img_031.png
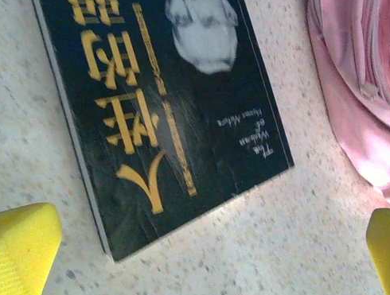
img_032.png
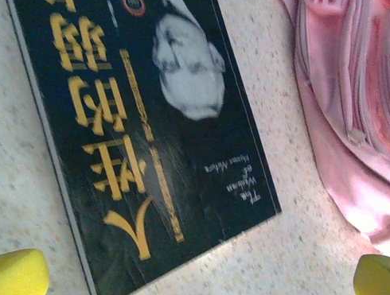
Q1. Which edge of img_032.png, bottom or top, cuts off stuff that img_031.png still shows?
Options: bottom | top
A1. bottom

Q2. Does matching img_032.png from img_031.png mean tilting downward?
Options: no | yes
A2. no

